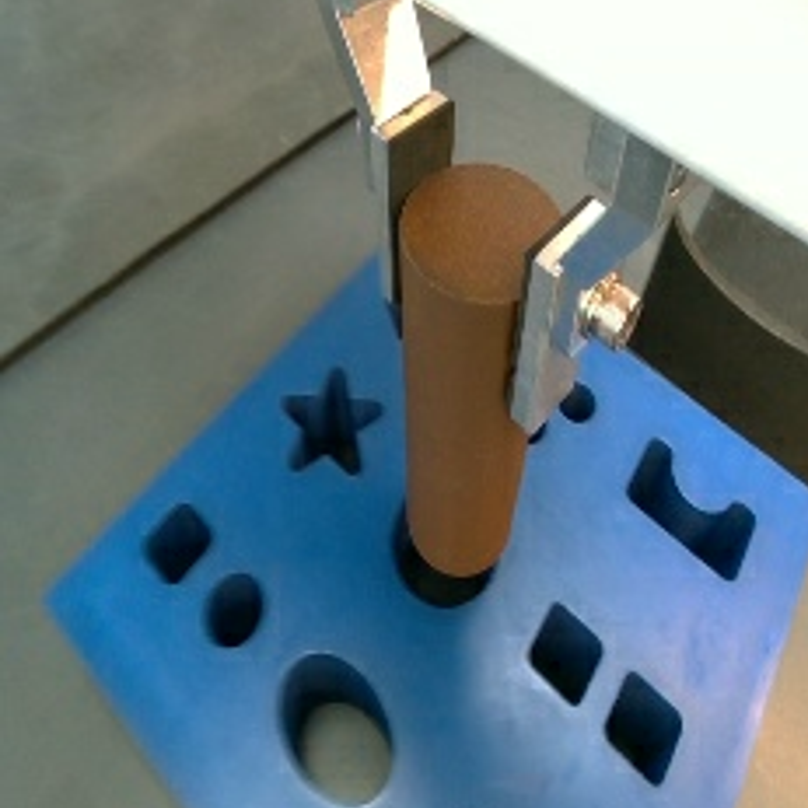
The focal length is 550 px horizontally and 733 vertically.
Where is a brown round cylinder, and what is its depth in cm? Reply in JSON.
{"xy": [466, 232], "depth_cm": 13.1}
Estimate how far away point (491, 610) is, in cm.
21.1
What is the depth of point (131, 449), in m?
0.293
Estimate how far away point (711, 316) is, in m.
0.293
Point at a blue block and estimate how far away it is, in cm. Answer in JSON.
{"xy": [596, 711], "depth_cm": 19.6}
